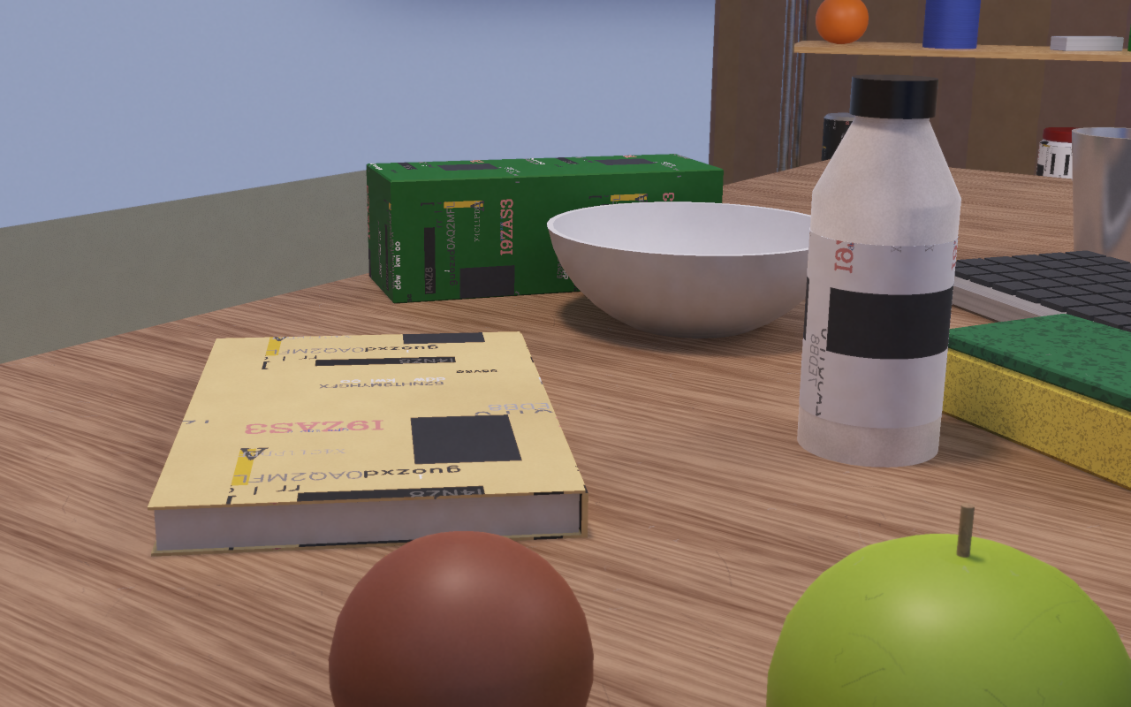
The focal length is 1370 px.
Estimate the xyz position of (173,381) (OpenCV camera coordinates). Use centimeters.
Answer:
(-16.9, 1.2, 58.8)

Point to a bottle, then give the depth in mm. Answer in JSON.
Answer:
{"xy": [880, 282], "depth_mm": 479}

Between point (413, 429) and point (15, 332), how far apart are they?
3.458 metres

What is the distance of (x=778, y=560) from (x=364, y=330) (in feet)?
1.034

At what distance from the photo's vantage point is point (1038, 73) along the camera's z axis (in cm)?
431.3

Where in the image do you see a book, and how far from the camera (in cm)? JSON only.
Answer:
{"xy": [366, 446], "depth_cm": 46.4}

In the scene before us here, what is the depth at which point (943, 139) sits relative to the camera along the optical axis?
15.412ft

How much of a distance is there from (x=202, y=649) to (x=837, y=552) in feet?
0.628

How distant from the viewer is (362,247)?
15.783ft

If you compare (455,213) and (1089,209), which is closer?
(455,213)

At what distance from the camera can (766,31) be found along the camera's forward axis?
544.4 centimetres

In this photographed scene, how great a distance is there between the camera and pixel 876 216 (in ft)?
1.554

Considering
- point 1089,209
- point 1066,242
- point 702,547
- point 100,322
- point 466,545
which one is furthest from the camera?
point 100,322

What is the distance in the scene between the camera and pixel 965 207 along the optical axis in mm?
1056

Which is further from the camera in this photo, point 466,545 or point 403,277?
point 403,277

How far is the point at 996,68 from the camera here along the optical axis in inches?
175.51

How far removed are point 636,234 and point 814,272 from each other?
0.259 metres

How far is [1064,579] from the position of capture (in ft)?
0.863

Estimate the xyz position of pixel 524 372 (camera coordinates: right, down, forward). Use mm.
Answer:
(-17, 8, 552)
